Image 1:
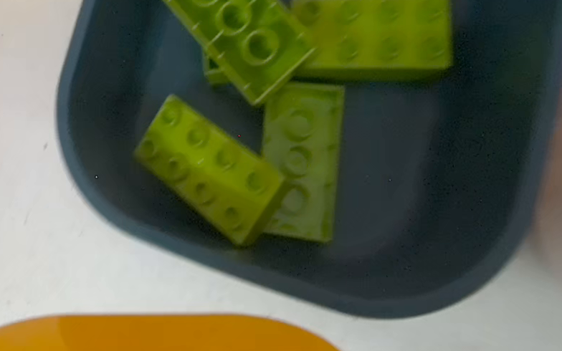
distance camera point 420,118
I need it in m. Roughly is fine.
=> roughly 0.24 m
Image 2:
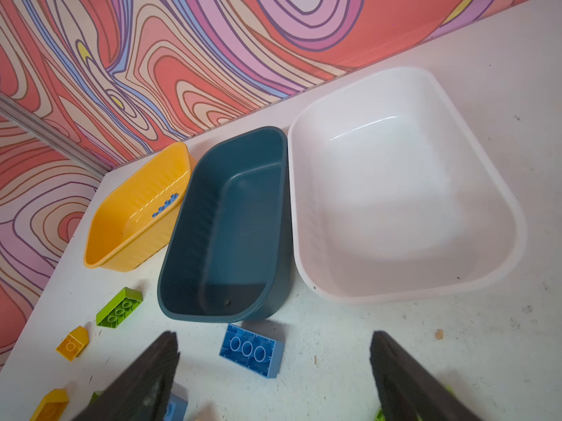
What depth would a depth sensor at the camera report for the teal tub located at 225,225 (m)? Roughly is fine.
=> roughly 0.37 m
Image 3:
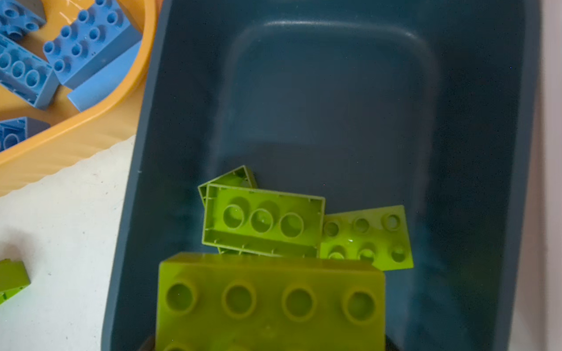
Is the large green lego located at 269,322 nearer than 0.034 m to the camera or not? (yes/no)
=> no
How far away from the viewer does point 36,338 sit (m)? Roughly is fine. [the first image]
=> roughly 0.08 m
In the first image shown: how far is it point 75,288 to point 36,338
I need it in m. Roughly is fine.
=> roughly 0.16 m
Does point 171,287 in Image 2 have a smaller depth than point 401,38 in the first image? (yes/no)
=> no
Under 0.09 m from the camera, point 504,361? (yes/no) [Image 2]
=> no
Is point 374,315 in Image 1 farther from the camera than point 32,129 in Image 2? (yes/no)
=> no
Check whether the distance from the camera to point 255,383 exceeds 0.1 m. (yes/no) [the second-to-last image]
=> yes
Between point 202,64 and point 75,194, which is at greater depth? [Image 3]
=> point 75,194
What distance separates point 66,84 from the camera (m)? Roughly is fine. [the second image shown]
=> roughly 0.52 m
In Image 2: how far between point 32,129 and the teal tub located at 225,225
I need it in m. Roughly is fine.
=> roughly 0.67 m
